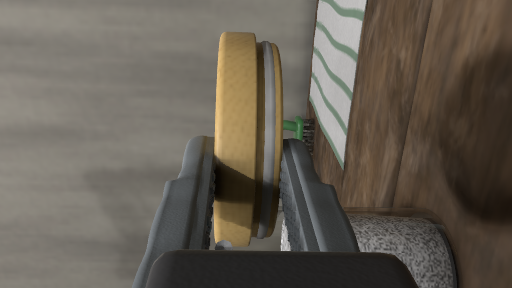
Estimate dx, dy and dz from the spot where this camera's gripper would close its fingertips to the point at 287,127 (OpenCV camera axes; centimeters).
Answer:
(6.4, -3.7, 61.7)

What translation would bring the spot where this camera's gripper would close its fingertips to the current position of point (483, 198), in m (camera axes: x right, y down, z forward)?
(0.144, 0.029, 0.083)

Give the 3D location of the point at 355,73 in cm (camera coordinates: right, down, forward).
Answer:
(12.8, -9.0, 52.4)

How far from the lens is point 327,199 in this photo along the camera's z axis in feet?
0.404

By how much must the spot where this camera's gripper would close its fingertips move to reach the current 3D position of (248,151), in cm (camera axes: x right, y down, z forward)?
(0.1, -0.2, -2.1)

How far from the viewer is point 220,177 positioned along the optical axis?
0.149m

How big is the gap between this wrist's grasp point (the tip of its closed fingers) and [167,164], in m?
0.805

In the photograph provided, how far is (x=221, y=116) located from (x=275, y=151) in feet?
0.079

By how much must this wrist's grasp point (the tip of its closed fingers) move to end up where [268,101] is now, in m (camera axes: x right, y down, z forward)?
(0.008, -0.021, -0.016)

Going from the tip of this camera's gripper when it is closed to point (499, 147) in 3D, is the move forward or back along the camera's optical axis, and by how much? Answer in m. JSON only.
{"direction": "forward", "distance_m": 0.068}

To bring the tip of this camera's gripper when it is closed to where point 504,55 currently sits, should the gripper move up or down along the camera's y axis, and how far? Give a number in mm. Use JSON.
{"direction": "up", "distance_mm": 56}

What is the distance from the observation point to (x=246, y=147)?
0.147m

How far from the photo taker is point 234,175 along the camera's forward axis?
14.9 centimetres

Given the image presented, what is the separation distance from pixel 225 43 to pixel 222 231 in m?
0.075

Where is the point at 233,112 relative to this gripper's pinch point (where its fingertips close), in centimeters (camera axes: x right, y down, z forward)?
(-0.4, -1.6, -2.1)

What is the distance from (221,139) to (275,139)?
0.067 ft

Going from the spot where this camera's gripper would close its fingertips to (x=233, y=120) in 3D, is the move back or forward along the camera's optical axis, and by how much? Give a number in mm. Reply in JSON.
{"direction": "back", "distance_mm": 21}

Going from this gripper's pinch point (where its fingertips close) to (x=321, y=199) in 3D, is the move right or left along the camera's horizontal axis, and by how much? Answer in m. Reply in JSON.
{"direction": "right", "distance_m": 0.023}

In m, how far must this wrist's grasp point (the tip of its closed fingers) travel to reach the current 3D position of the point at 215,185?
0.024

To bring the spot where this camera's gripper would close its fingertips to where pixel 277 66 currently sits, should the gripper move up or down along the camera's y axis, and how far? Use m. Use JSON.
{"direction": "up", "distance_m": 0.036}
